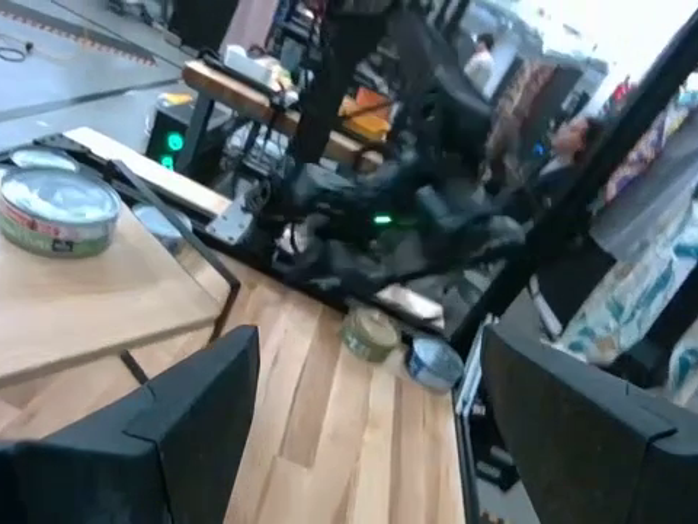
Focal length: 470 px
**What's the z-distance of point (425,156) from the camera?**
approximately 480 mm

**How far back from the lens is the can located at (58,211)?**
approximately 336 mm

**Which one is deeper in the image, point (89,150) or point (595,449)?**
point (89,150)

**Could you estimate how far point (170,329) is from the camera?**
approximately 349 mm

